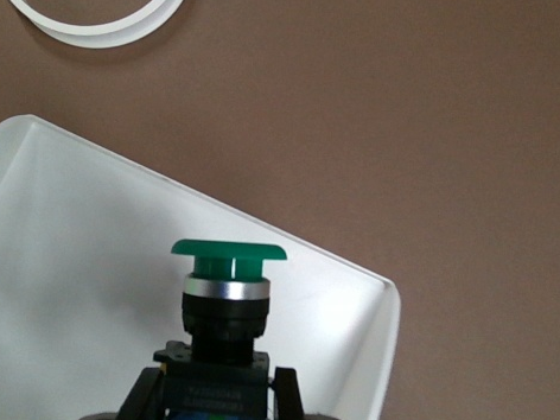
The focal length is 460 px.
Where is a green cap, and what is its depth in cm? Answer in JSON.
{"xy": [220, 259], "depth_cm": 15.0}
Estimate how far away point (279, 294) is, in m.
0.29
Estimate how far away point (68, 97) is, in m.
0.37
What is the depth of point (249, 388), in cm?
14.2
